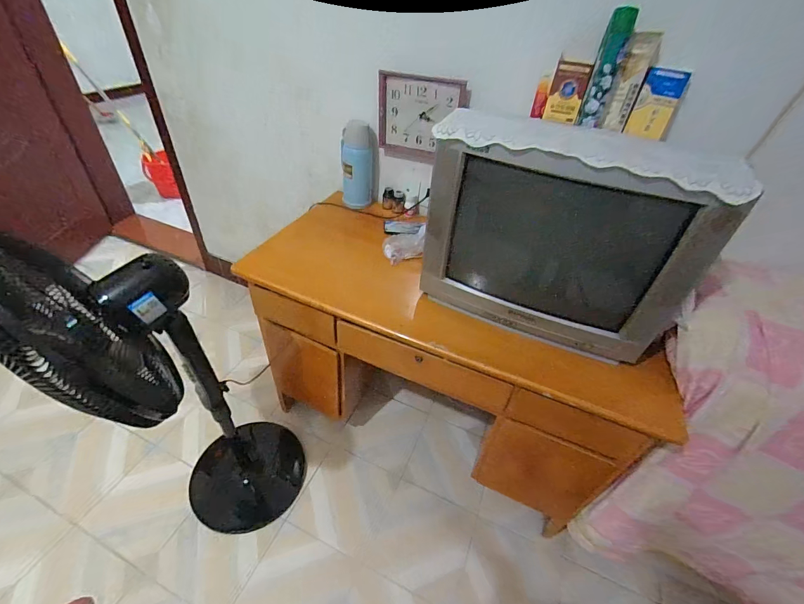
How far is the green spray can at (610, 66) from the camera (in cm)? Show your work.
Edges: (629, 5), (583, 126)
Physical span ≈ 30.6 cm
Span in the image = √((629 − 583)² + (126 − 5)²) = 129 px
Focal length ≈ 370 px
Distance = focal length × physical span / span in the image = 370 × 30.6 / 129 = 87.8 cm
